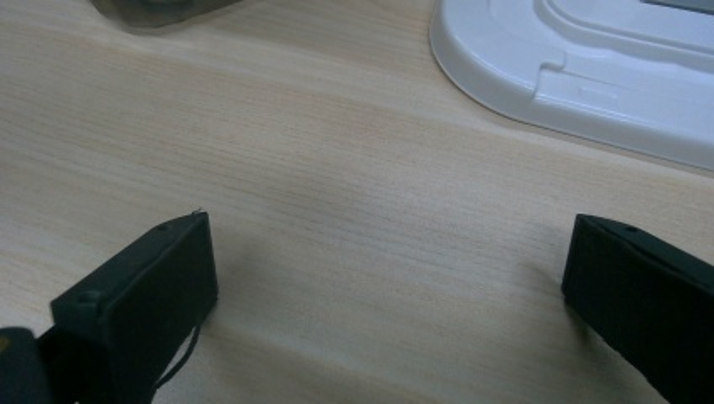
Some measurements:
[request] I'd like the distance from the camera to pixel [698, 174]. Answer in m. A rough figure will do.
[reply] about 0.11 metres
[request] Say the depth of pixel [553, 68]. Answer in m. A rough figure will do.
[reply] about 0.12 metres
[request] What is the depth value of pixel [135, 224] (m)? A rough figure will do.
[reply] about 0.11 metres
